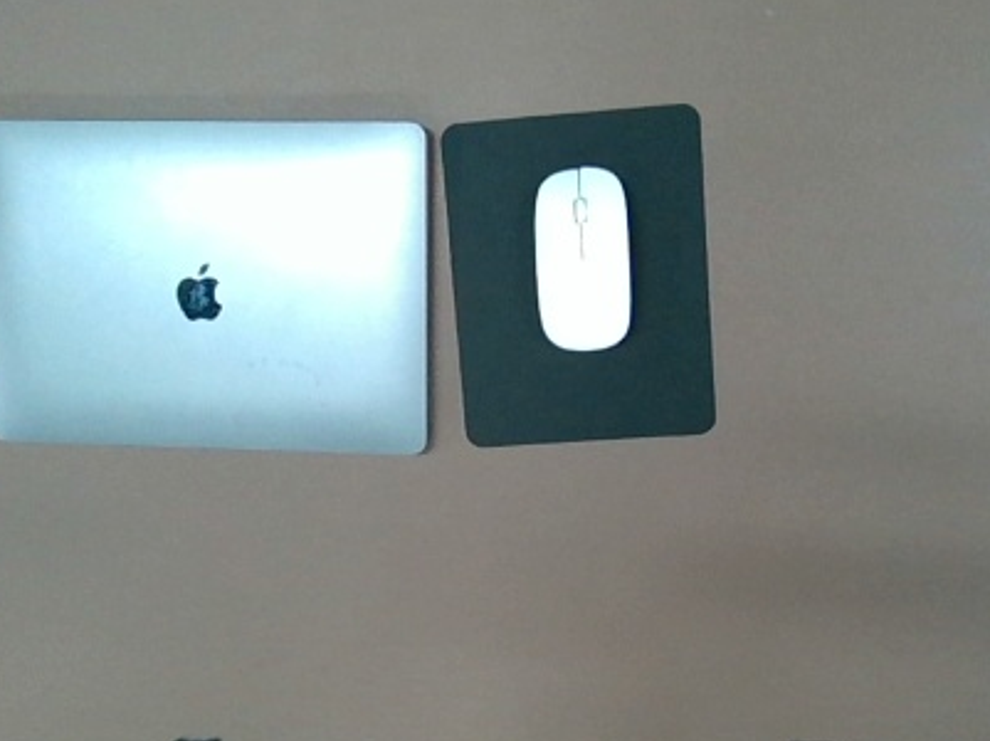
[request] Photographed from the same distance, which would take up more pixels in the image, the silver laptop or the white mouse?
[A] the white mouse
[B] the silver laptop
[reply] [B]
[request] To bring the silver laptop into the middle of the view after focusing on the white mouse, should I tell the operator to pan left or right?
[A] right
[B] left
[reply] [B]
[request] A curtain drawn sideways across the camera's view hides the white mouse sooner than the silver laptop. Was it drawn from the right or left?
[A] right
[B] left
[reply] [A]
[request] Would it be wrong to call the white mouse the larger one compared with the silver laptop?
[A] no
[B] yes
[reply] [B]
